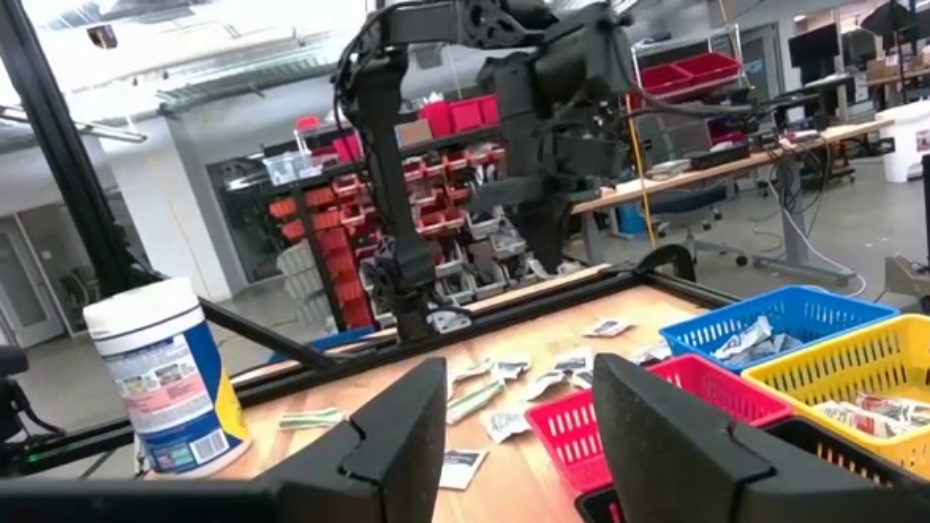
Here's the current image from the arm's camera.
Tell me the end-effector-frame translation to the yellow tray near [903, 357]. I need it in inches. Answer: Right 12.7 inches, down 5.2 inches and forward 9.9 inches.
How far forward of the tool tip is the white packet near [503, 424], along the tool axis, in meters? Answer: 0.329 meters.
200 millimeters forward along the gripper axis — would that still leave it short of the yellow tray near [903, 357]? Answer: Yep.
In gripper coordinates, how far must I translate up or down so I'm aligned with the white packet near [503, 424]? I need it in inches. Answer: Down 9.7 inches.
